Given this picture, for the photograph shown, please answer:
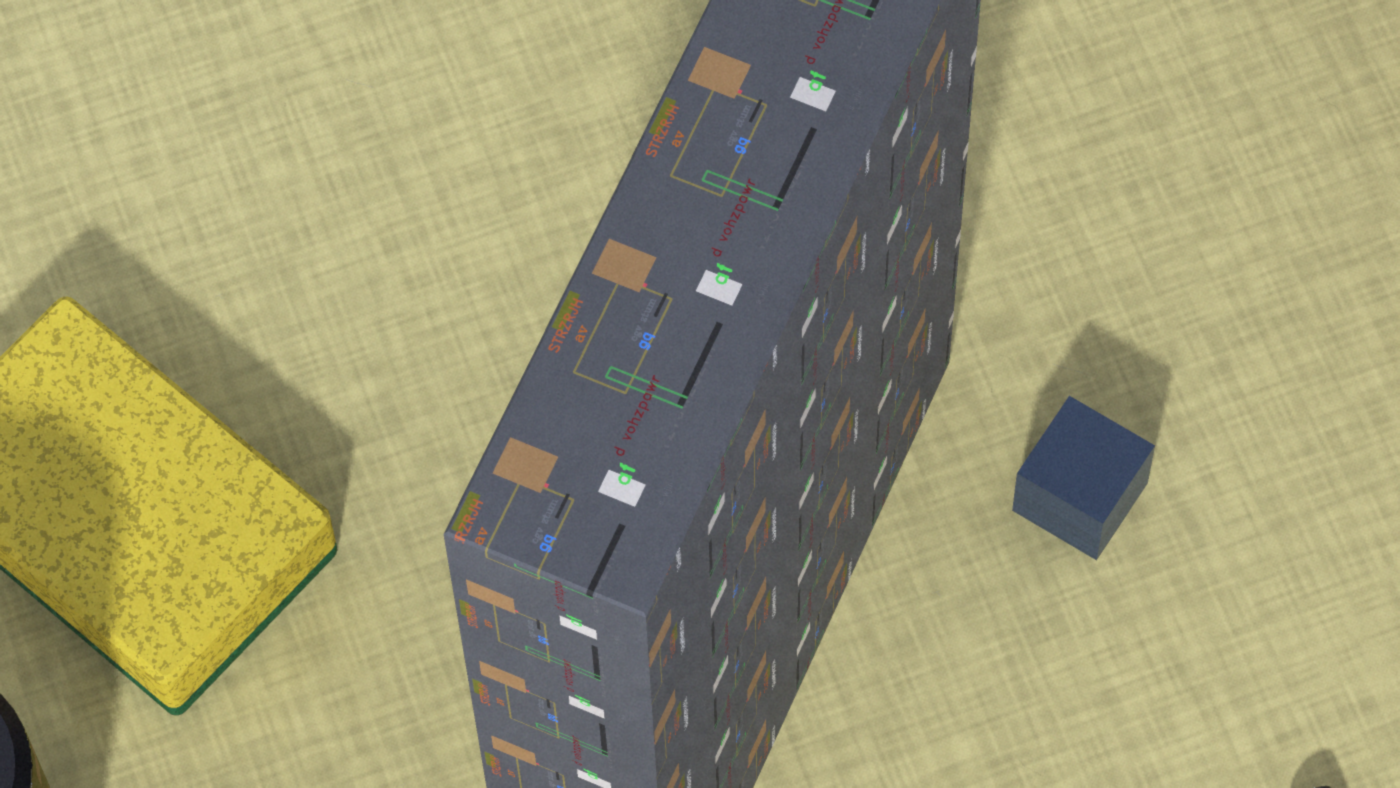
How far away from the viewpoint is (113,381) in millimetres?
1435

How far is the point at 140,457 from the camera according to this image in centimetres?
142.5

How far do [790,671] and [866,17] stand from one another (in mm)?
272

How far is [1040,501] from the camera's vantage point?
1428mm

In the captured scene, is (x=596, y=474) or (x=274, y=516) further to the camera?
(x=274, y=516)

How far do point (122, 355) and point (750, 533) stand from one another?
0.289 metres

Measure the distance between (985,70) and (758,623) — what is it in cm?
27.7

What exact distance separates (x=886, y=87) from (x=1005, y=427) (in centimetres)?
29.8

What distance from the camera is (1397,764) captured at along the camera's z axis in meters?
1.414

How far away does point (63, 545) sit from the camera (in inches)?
55.68

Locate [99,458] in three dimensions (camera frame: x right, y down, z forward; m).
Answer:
(-0.180, 0.019, 1.425)

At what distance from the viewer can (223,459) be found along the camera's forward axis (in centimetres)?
142.4

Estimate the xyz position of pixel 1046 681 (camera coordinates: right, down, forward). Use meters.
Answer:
(0.104, 0.086, 1.426)

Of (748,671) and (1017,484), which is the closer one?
(748,671)

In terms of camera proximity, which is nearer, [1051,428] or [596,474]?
[596,474]

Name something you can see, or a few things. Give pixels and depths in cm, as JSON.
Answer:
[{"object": "sponge", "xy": [143, 510], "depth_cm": 141.8}]

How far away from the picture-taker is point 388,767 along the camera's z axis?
1418 mm

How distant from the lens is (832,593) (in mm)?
1415
